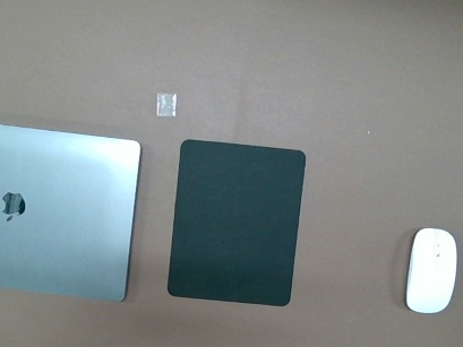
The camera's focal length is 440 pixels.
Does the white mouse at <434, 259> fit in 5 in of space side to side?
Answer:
Yes
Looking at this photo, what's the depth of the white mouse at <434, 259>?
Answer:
Roughly 56.4 cm from the viewpoint.
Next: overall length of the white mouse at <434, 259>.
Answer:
Probably 11.1 cm.
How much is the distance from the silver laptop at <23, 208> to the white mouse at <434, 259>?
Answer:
Close to 53.4 cm.
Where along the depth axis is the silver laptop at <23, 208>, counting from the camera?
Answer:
Roughly 56.3 cm.
